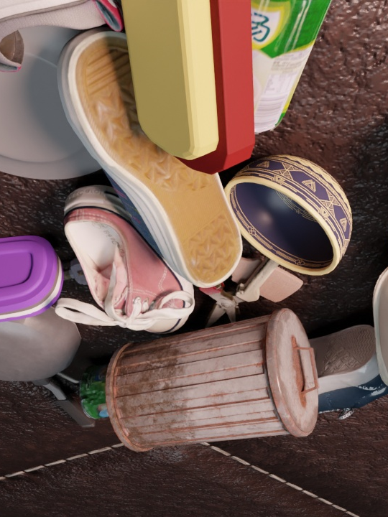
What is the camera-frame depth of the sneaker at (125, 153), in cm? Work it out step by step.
Opposite edges: (71, 40), (228, 276)
Actual size across the line of sight ≈ 22.5 cm
Apparent size = sqrt((228 - 71)^2 + (276 - 40)^2) = 283 px
Focal length ≈ 660 px
Distance from the camera = focal length * actual size / apparent size = 660 * 22.5 / 283 = 52.5 cm
